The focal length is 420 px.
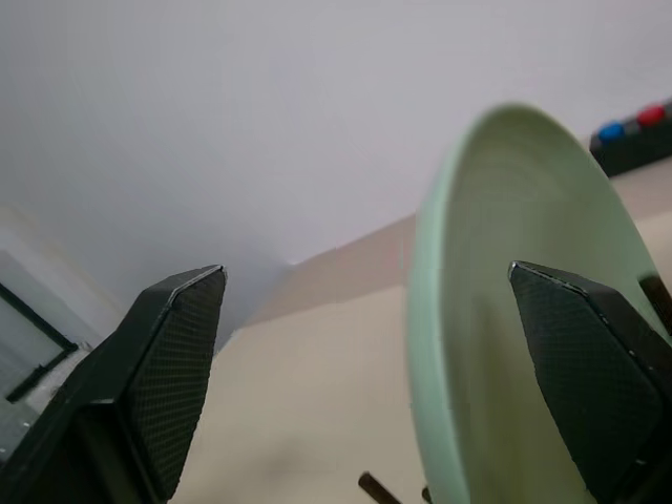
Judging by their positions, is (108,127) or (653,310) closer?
(653,310)

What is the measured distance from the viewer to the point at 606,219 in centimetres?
18.3

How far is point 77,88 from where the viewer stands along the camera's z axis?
0.841m

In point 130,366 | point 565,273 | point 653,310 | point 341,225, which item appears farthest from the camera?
point 341,225

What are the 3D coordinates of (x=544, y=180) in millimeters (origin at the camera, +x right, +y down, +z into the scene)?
(86, -28, 165)

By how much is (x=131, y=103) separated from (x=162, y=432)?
2.898ft

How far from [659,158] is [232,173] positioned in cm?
66.7

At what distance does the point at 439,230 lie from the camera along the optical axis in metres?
0.094

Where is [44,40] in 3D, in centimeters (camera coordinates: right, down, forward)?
(-56.1, -41.3, 80.0)

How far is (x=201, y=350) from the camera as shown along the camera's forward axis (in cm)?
8.4

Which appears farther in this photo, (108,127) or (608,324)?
(108,127)

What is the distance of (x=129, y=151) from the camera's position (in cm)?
89.5

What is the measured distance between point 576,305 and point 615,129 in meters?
0.424

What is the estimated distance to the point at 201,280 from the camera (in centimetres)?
8.4

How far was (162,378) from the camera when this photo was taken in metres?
0.067

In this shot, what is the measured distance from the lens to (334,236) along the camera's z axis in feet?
2.686

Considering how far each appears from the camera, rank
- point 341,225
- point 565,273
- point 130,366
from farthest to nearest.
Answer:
point 341,225 → point 565,273 → point 130,366

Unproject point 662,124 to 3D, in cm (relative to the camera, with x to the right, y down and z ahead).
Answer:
(30.9, -11.7, 37.8)

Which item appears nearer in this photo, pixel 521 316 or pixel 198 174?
pixel 521 316

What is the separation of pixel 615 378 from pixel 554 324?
0.018 meters

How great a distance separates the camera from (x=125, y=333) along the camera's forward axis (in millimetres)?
65

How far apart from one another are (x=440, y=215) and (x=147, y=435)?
7.3 cm
